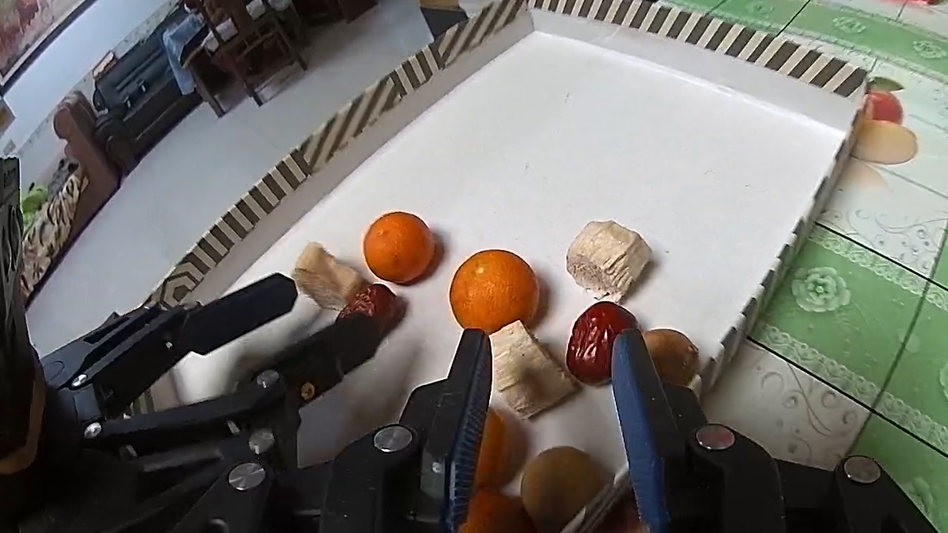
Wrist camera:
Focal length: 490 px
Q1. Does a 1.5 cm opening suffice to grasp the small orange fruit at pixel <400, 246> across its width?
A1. no

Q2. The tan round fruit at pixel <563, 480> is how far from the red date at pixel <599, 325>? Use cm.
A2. 5.1 cm

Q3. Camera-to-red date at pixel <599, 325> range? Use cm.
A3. 15.4 cm

